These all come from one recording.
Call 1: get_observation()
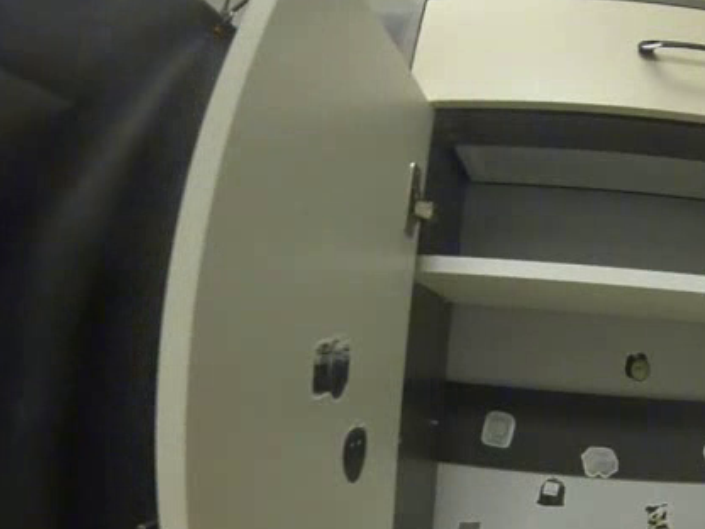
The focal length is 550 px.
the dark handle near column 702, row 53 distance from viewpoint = 37 cm
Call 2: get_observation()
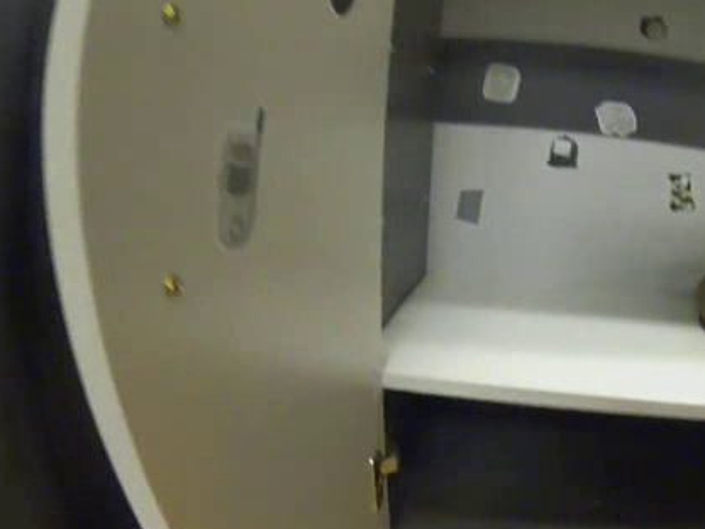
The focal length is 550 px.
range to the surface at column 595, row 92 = 49 cm
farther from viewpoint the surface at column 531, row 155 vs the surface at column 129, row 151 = the surface at column 531, row 155
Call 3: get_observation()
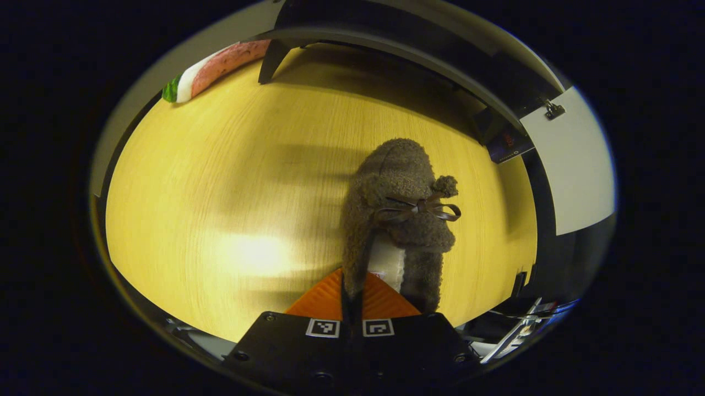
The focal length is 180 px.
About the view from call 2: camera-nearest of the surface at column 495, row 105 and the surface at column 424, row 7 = the surface at column 424, row 7
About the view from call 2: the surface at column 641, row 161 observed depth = 50 cm
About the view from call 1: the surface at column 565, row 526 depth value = 52 cm
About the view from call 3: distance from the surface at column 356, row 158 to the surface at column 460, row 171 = 16 cm
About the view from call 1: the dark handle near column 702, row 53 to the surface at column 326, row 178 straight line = 36 cm
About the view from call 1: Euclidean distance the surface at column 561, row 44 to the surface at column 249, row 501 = 45 cm
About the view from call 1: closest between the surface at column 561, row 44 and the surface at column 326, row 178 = the surface at column 326, row 178
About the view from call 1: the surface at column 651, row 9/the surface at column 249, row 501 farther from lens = the surface at column 651, row 9
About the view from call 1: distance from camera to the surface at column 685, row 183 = 51 cm
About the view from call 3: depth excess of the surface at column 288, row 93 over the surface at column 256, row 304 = 6 cm
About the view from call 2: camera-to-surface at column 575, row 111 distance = 51 cm
